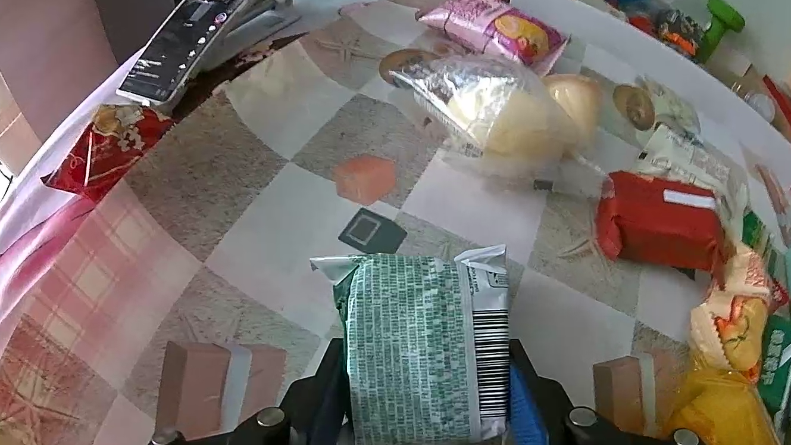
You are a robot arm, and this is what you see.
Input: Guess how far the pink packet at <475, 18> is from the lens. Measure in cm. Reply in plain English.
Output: Along the camera's viewing axis, the pink packet at <475, 18> is 21.5cm out.
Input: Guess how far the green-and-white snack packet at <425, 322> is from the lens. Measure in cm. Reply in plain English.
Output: Along the camera's viewing axis, the green-and-white snack packet at <425, 322> is 10.6cm out.
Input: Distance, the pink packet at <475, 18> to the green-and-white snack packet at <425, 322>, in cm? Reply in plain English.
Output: The direct distance between the pink packet at <475, 18> and the green-and-white snack packet at <425, 322> works out to 21.7cm.
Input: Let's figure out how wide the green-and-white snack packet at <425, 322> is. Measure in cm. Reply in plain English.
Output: Width-wise, the green-and-white snack packet at <425, 322> comes in at 4.9cm.
